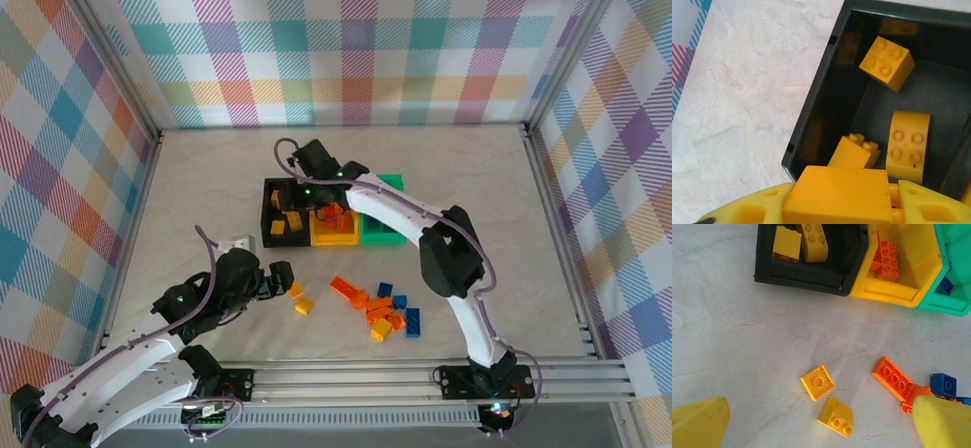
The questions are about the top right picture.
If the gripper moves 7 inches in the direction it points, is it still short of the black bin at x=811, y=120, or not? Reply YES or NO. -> NO
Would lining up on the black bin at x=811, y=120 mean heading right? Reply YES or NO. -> NO
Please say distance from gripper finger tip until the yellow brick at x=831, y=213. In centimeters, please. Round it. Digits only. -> 3
